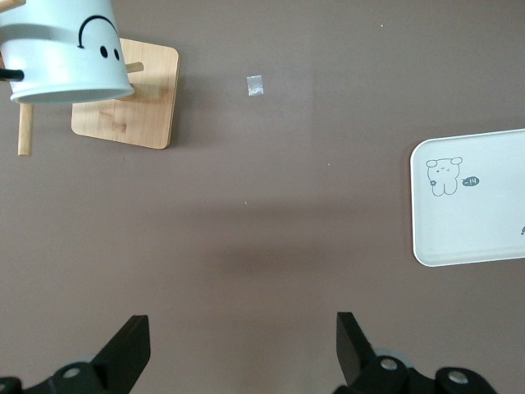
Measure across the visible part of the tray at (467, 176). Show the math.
True size ≈ 21.9 cm
Edge pixels: (467, 135), (471, 262)
Size in pixels = √((471 - 467)² + (262 - 135)²) = 127 px
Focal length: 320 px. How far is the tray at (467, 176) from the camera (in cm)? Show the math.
Distance = focal length · true size / size in pixels = 320 · 21.9 / 127 = 55.2 cm
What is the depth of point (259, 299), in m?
0.58
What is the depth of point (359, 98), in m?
0.51
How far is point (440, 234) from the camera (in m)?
0.55
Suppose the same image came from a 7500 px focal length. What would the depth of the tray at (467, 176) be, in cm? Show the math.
Distance = focal length · true size / size in pixels = 7500 · 21.9 / 127 = 1293.3 cm
